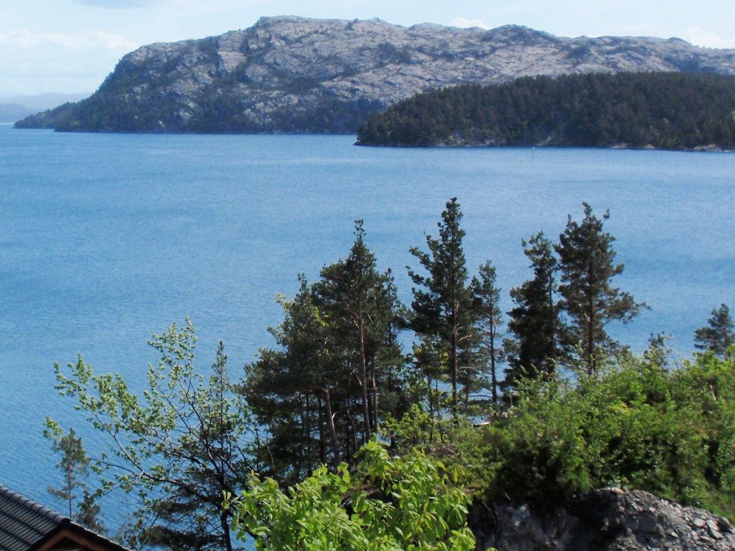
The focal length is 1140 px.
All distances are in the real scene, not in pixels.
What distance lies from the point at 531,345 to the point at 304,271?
32477mm

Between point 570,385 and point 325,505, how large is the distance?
2594 centimetres

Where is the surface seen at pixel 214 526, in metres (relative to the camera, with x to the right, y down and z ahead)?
(-4.87, 7.99, 35.85)

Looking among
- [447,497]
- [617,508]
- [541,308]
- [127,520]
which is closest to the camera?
[447,497]

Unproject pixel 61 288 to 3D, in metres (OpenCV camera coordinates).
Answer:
(-20.04, 0.86, 73.06)

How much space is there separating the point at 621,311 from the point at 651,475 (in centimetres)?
2127

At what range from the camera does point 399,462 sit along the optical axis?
10.6m

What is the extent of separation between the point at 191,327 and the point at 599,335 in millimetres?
19873

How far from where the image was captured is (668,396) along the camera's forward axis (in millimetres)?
29512

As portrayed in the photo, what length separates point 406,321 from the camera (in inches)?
1770

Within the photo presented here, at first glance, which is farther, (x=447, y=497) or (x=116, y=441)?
(x=116, y=441)

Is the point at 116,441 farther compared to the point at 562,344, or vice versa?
the point at 562,344

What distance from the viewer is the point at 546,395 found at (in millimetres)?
30782

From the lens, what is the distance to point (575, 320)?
165 feet

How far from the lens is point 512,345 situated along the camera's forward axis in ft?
163

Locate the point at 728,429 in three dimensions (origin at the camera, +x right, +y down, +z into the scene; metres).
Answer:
(8.69, 3.74, 28.46)

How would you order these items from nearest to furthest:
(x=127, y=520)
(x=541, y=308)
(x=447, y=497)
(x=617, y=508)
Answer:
(x=447, y=497) → (x=617, y=508) → (x=127, y=520) → (x=541, y=308)

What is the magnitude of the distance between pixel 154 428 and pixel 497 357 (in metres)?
20.5

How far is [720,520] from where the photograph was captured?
25014 millimetres

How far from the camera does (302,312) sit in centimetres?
3656

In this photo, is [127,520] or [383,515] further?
[127,520]

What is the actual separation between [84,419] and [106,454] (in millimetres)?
5025

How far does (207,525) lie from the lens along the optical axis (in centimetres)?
3552
